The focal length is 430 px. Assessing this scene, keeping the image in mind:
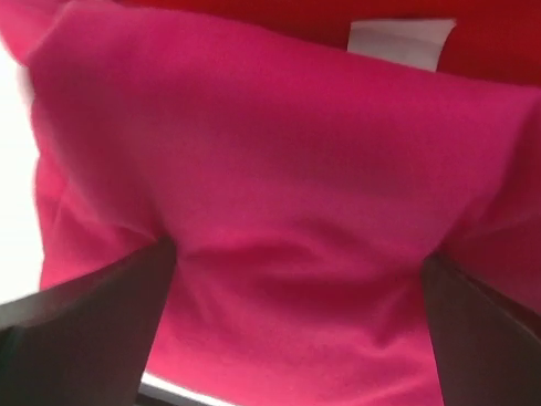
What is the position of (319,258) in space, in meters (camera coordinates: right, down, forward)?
(0.016, 0.018, 0.139)

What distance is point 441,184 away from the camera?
115mm

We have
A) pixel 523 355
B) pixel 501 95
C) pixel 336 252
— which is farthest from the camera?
pixel 336 252

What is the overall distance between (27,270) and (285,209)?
0.193m

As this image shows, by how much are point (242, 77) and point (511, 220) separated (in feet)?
0.275

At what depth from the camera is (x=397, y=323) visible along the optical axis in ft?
0.483

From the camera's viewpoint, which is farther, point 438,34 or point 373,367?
point 373,367

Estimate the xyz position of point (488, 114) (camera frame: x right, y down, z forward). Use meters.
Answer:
(0.055, -0.022, 0.108)

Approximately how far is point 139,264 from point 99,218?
0.118ft

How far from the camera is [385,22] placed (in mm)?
116

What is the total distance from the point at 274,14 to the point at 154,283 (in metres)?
0.086

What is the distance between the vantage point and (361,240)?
0.134m

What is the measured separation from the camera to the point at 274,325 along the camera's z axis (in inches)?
6.04

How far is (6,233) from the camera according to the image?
0.762ft

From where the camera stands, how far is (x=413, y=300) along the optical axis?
0.144 m

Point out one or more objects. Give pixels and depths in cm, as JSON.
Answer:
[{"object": "magenta cloth", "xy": [299, 170], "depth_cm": 12.1}]

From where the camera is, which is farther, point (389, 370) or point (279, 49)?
point (389, 370)

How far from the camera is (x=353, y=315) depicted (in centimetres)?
14.6
